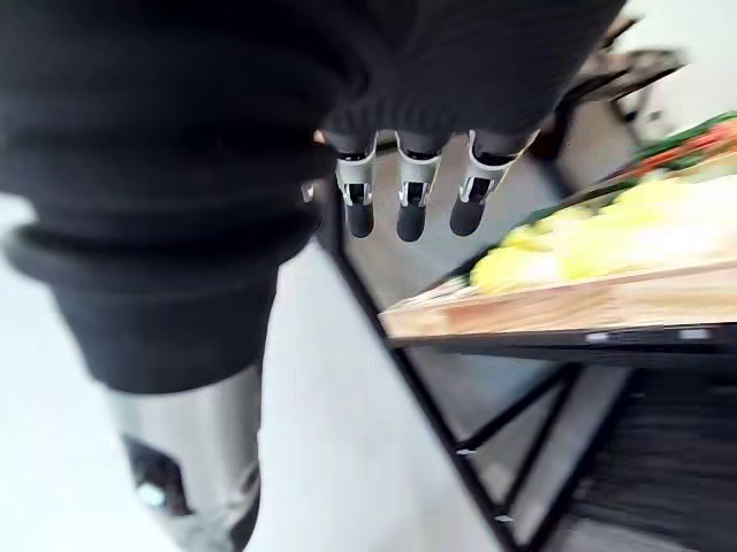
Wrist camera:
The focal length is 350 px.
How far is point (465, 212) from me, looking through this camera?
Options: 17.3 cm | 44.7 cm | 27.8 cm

17.3 cm

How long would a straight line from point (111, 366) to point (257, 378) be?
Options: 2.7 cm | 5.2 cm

2.7 cm

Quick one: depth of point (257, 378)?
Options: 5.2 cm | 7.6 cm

7.6 cm

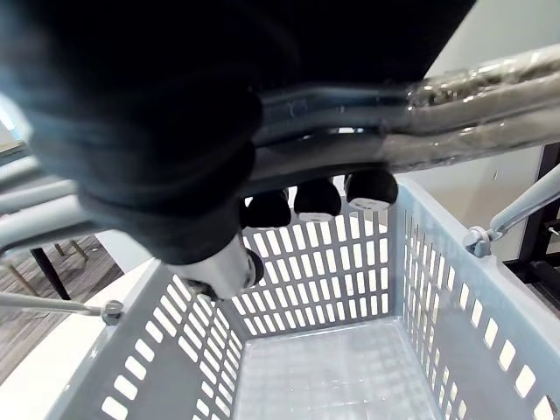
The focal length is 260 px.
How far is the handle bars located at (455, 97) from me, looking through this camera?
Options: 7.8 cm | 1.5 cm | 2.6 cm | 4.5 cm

7.8 cm

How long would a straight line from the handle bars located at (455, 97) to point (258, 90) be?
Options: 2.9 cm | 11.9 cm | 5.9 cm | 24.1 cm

5.9 cm

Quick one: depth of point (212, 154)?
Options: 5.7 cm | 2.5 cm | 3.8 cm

5.7 cm

